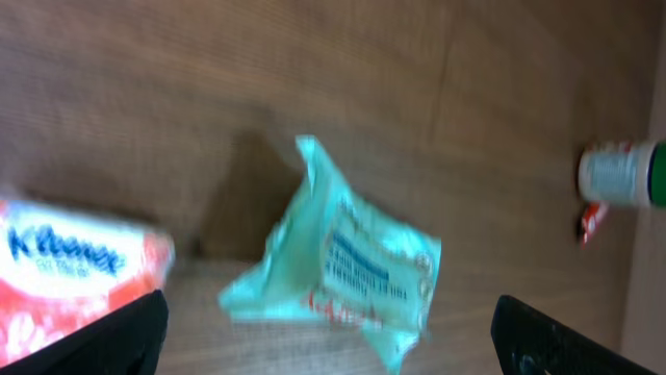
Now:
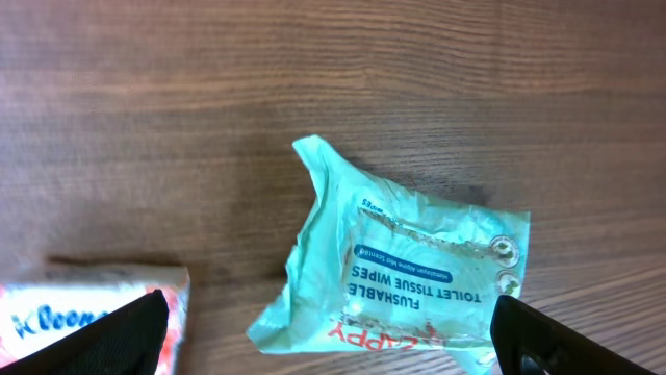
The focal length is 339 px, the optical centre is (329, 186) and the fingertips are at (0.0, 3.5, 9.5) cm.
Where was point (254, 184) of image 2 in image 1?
[242, 169]
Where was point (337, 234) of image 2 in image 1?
[322, 220]
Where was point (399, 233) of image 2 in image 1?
[358, 233]
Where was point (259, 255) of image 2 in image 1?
[232, 234]
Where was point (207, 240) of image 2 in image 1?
[189, 209]
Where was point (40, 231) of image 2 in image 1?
[22, 159]
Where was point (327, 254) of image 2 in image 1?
[312, 234]
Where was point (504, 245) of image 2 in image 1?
[424, 259]
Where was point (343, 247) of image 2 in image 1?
[326, 231]
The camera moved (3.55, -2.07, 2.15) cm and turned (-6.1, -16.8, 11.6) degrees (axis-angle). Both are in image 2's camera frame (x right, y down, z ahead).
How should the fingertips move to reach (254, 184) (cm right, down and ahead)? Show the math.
Match in image 1: (242, 169)
Lens distortion: small
With the camera's turn undone = (242, 169) rotated by (6.1, 16.8, -11.6) degrees = (337, 141)
Disparity in x = 337 - 254 = 83 px
Pixels from centre = 337 - 329 = 8 px
Depth = (focal length * move right - pixels from centre * move ahead) / disparity = (339 * 3.55 - 8 * 2.15) / 83 = (1203.45 - 17.2) / 83 = 1186.25 / 83 = 14.3 cm
Right of the camera = (x - centre x) * depth / focal length = (254 - 329) * 14.3 / 339 = -3.2 cm
Down from the camera = (y - centre y) * depth / focal length = (184 - 186) * 14.3 / 339 = -0.1 cm
From the fingertips = (right, down, depth) - fingertips = (-3.2, -0.1, 14.3) - (0.0, 3.5, 9.5) = (-3.2, -3.6, 4.8) cm
Between the fingers? no
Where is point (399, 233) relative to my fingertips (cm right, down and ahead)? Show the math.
Match in image 1: (358, 233)
Lens distortion: small
With the camera's turn undone = (358, 233) rotated by (6.1, 16.8, -11.6) degrees = (469, 181)
Disparity in x = 469 - 399 = 70 px
Pixels from centre = 469 - 329 = 140 px
Depth = (focal length * move right - pixels from centre * move ahead) / disparity = (339 * 3.55 - 140 * 2.15) / 70 = (1203.45 - 301) / 70 = 902.45 / 70 = 12.9 cm
Right of the camera = (x - centre x) * depth / focal length = (399 - 329) * 12.9 / 339 = 2.7 cm
Down from the camera = (y - centre y) * depth / focal length = (233 - 186) * 12.9 / 339 = 1.8 cm
From the fingertips = (right, down, depth) - fingertips = (2.7, 1.8, 12.9) - (0.0, 3.5, 9.5) = (2.7, -1.7, 3.4) cm
Between the fingers? no
